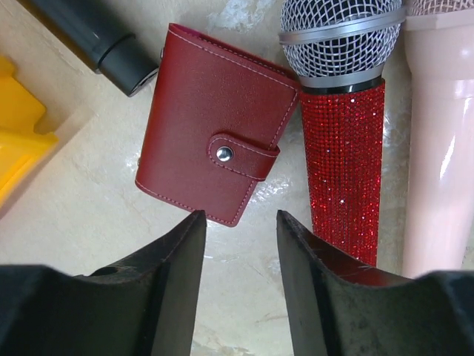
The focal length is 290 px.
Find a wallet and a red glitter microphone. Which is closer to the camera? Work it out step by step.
Wallet: pixel (224, 103), depth ≈ 15.8 cm
Red glitter microphone: pixel (338, 42), depth ≈ 10.9 cm
Compare the depths: 10.9 < 15.8
Closer to the camera: red glitter microphone
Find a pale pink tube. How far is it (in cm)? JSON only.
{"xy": [438, 44], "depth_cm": 11.2}
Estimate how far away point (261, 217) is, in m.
0.215
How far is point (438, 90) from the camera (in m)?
0.122
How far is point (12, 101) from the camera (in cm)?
18.1
